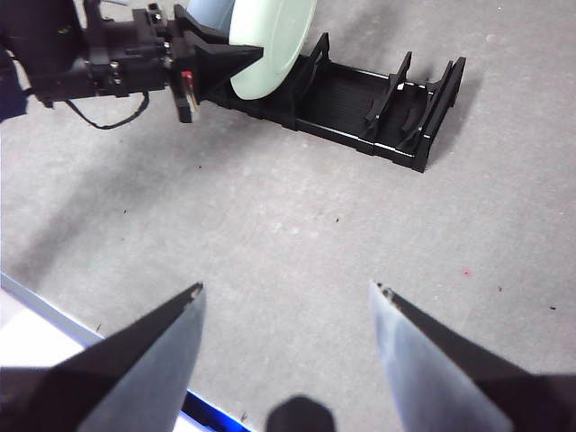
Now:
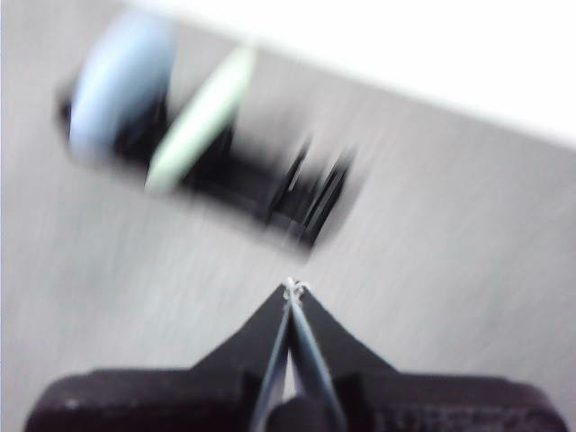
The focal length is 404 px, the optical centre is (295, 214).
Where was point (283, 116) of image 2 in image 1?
[381, 17]
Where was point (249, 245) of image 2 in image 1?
[357, 168]
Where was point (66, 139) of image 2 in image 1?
hidden
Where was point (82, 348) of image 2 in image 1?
[222, 273]
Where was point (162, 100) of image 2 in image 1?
hidden
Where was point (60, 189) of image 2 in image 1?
[177, 132]
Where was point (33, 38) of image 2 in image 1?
out of view
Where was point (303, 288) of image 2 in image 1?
on the gripper
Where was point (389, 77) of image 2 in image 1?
out of view
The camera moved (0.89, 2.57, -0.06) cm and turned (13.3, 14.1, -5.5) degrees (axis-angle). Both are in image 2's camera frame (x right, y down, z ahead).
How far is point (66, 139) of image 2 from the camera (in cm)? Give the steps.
In image 1: hidden, so can't triangulate
Depth by eye ≈ 62.0 cm
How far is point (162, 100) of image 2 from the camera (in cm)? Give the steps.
In image 1: hidden, so can't triangulate
Depth by eye ≈ 59.7 cm
